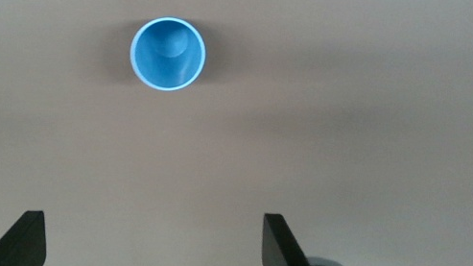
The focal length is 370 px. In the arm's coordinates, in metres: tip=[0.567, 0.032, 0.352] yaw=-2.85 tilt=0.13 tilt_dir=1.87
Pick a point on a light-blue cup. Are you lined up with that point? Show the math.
Light-blue cup: at (167, 48)
Spot straight below the gripper: (169, 80)
Gap right in the image ≈ -0.004 m
Gap up in the image ≈ 0.025 m
Image right, in the arm's axes = (cos(yaw), sin(yaw)) = (cos(-2.85), sin(-2.85)) = (-0.958, -0.287)
Image up, in the arm's axes = (-sin(yaw), cos(yaw)) = (0.287, -0.958)
Move = gap right × image right + gap up × image up = -0.004 × (-0.958, -0.287) + 0.025 × (0.287, -0.958) = (0.011, -0.023) m
Target = tip + move = (0.567, 0.032) + (0.011, -0.023) = (0.578, 0.009) m
Length of the move = √(0.011² + (-0.023)²) = 0.025 m
Lined up (within 0.02 m)? 0.025 ≥ 0.02, so no
